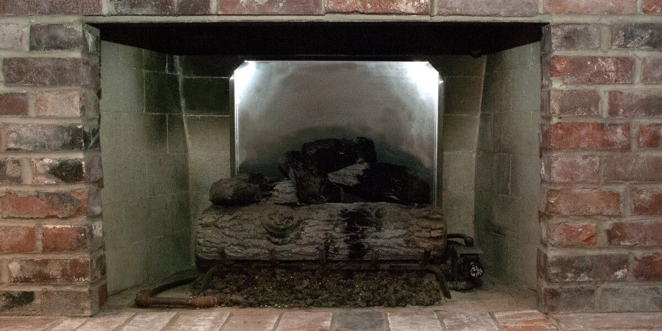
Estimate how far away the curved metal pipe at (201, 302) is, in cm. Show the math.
Opposite edges: (133, 299), (217, 299)
Real size ≈ 37.7 cm
Size in pixels = 217 − 133 = 84 px
Focal length ≈ 560 px
Depth = focal length × real size ÷ size in pixels = 560 × 37.7 ÷ 84 = 251.3 cm
